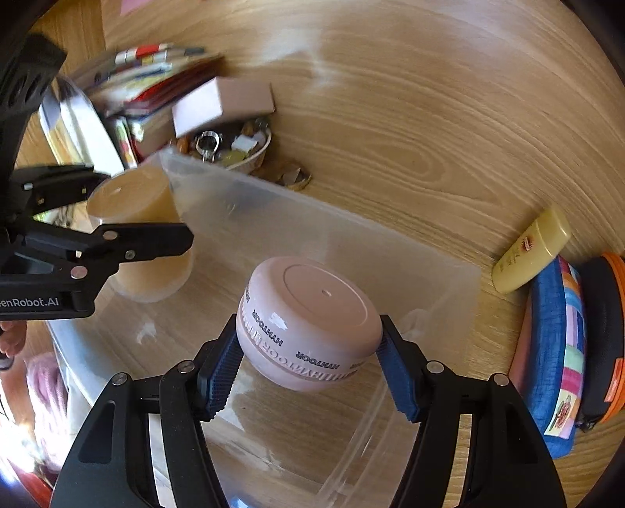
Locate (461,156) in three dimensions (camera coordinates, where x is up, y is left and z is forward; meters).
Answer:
(0.087, -0.130, 0.163)

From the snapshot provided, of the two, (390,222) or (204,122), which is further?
(390,222)

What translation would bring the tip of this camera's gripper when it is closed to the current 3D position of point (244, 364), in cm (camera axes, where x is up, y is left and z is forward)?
(-3.5, 4.5, 2.1)

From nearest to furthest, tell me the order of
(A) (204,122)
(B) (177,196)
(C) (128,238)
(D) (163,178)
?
(C) (128,238)
(D) (163,178)
(A) (204,122)
(B) (177,196)

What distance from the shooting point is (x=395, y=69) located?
0.134 meters

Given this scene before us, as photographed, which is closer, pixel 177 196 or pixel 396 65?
pixel 396 65

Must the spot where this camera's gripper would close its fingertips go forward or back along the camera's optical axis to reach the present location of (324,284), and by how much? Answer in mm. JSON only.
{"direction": "back", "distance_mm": 26}

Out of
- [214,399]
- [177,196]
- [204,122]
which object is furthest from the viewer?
[177,196]

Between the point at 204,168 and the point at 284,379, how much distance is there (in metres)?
0.146

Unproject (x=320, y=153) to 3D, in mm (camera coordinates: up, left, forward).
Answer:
(107, -12, 229)

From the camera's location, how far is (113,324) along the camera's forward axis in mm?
154

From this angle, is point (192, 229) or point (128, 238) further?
point (192, 229)

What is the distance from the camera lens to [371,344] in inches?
3.39

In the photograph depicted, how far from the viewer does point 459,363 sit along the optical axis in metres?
0.153

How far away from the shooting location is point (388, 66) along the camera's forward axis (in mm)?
134

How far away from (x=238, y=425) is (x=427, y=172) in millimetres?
252

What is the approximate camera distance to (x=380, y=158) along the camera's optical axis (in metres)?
0.204

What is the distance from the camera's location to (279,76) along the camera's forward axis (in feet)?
0.583

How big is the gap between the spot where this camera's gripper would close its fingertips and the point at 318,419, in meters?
0.069

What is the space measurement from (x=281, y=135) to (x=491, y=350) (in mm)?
293

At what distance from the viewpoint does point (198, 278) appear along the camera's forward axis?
0.602 feet

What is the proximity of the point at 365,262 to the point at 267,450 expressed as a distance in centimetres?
14.2

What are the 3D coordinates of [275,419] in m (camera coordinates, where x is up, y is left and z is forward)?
(-0.104, 0.022, 0.132)

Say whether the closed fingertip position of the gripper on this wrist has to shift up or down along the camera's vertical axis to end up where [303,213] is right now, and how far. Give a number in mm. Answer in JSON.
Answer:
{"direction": "up", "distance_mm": 64}

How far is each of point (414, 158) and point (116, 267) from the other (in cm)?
22.7

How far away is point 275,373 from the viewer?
0.274ft

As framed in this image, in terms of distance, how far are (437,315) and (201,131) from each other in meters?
0.244
